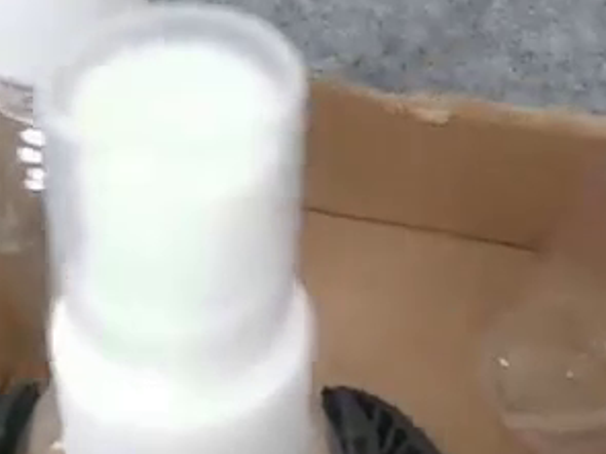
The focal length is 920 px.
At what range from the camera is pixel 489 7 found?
0.262m

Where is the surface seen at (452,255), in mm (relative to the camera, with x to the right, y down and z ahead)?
(35, 7, 225)

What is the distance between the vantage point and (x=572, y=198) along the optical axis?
20.5cm

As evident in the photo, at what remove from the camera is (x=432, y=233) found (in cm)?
22.6

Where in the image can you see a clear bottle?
(175, 389)

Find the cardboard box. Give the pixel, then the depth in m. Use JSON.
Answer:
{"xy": [444, 183], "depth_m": 0.207}

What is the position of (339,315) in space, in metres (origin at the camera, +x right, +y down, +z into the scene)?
(0.009, 0.021, 0.217)

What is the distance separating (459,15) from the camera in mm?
261

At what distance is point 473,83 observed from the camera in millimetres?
252

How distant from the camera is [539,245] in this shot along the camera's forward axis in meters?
0.224

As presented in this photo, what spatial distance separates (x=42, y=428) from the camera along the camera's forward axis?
0.110 m

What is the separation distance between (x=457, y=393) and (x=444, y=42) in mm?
98

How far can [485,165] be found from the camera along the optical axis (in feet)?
0.649

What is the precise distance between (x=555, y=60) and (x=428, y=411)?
10.5 cm
